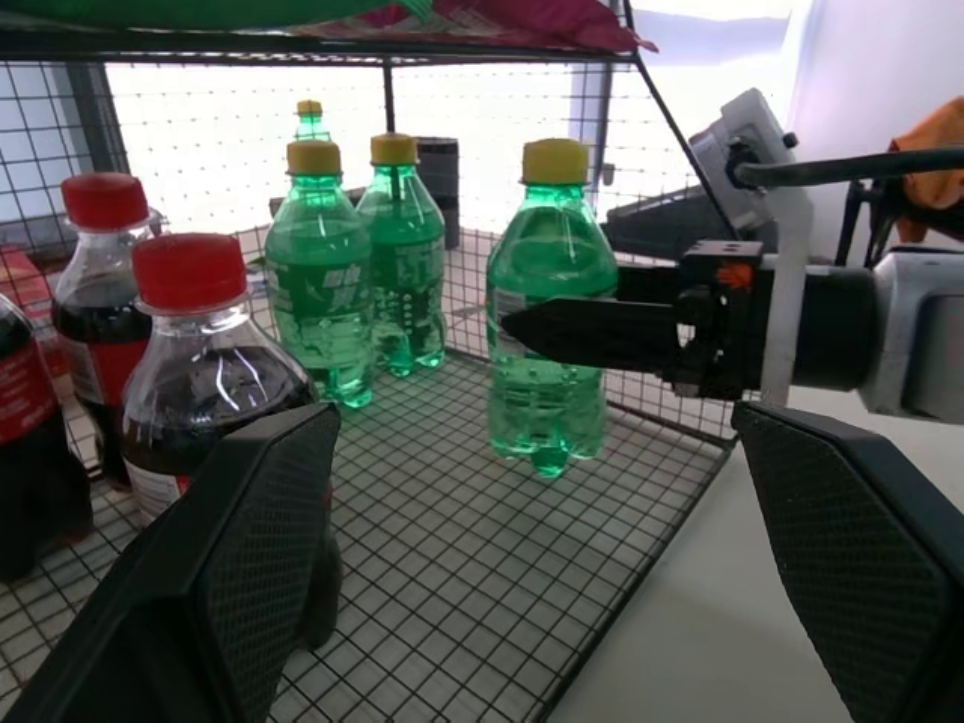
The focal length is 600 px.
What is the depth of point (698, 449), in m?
0.349
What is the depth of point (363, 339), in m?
0.358
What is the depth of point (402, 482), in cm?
31.9
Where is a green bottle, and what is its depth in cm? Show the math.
Pixel: (317, 247)
Edges: (269, 275), (370, 273)
Size in the image = sqrt((370 - 269)**2 + (275 - 273)**2) = 101 px
Actual size ~ 5.5 cm
Distance from the camera = focal length * actual size / size in the image = 600 * 5.5 / 101 = 32.7 cm
